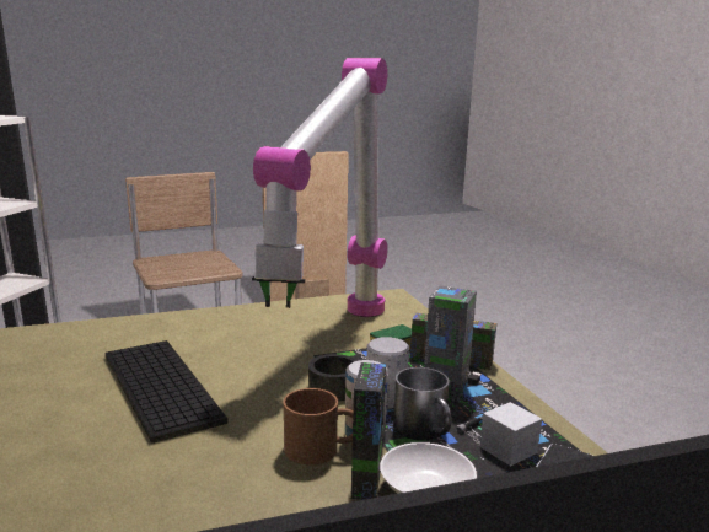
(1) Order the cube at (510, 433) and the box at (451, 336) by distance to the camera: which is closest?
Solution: cube
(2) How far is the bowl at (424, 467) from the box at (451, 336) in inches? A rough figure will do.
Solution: 10
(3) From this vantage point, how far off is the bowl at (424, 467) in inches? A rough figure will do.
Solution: 38
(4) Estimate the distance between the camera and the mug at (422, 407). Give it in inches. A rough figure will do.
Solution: 41
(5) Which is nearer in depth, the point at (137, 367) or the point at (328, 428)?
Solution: point at (328, 428)
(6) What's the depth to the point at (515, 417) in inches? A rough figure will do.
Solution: 40
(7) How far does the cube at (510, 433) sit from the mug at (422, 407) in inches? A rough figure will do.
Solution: 5
